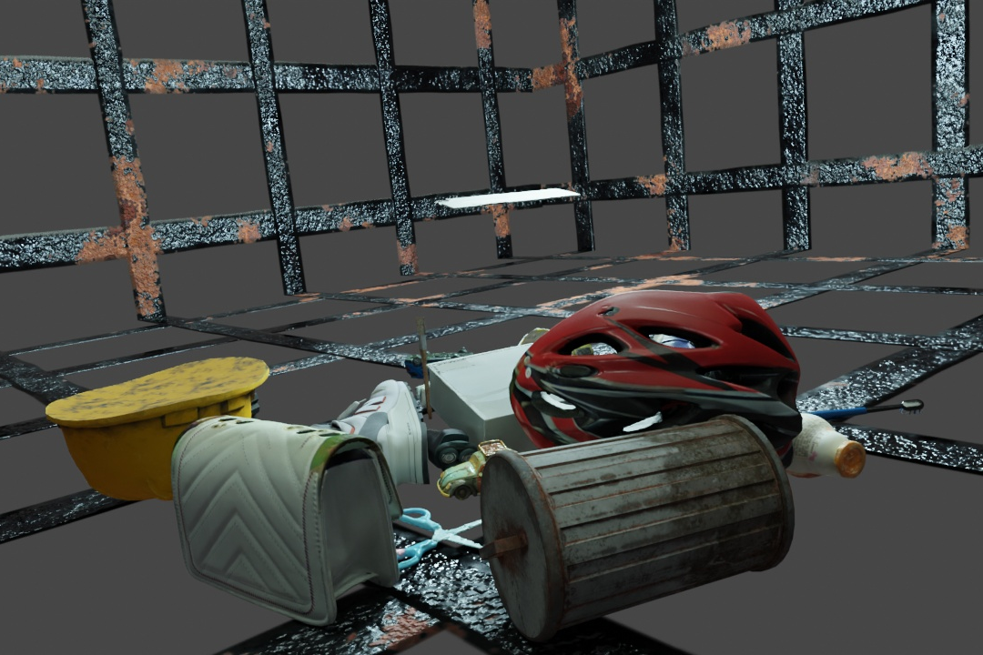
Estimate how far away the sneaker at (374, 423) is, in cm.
97.1
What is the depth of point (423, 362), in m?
1.156
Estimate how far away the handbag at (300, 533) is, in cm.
69.4
